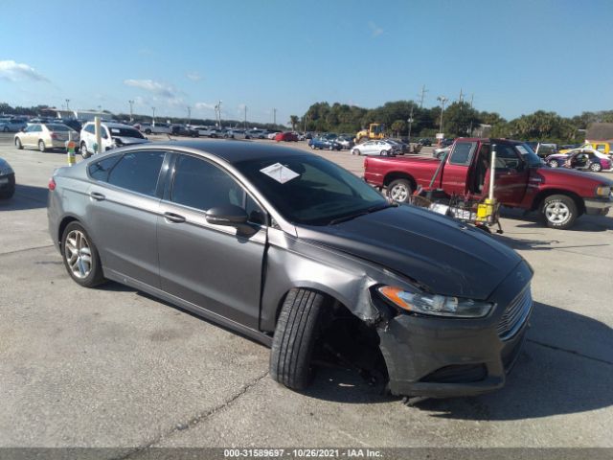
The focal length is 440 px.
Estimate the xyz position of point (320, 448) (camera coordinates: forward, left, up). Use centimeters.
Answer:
(249, -8, -123)

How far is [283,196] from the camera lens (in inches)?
131

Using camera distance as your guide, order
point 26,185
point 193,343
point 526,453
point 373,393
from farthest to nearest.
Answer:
point 26,185
point 193,343
point 373,393
point 526,453

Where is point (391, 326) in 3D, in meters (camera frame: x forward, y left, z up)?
(2.56, -0.49, -0.56)

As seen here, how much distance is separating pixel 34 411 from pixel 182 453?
104 cm

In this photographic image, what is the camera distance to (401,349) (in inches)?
101

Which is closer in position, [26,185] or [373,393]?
[373,393]

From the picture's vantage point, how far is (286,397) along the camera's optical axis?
9.67 feet

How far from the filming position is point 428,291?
8.43ft

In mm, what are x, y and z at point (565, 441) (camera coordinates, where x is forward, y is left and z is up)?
(2621, -1543, -1258)

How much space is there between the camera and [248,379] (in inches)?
124

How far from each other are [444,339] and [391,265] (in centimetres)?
52

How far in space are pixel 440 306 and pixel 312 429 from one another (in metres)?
1.06

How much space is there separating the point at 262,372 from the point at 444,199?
670cm

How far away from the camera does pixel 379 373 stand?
112 inches

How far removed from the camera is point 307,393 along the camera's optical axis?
2992mm

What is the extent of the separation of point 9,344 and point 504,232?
8132 millimetres

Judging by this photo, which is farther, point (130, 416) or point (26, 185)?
point (26, 185)

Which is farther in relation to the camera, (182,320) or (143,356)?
(182,320)

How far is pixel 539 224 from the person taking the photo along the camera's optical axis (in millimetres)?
9688

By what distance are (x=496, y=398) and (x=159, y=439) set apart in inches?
86.9

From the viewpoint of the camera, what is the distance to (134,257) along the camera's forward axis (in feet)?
12.8

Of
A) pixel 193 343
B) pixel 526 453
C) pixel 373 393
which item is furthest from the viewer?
pixel 193 343
